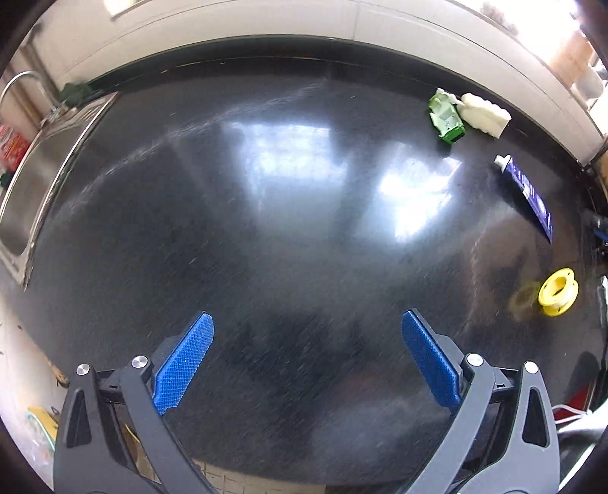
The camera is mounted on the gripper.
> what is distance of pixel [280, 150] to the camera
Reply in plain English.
8.3 inches.
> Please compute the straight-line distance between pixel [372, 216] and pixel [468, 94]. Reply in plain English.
Somewhere around 10.8 inches.
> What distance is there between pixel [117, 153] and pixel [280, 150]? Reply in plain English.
About 8.6 inches apart.
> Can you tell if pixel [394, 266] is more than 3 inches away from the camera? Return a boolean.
true
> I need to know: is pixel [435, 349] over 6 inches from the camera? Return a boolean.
false
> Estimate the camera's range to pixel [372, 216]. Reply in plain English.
Approximately 7.6 inches.
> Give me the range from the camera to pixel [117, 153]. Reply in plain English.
About 8.3 inches.
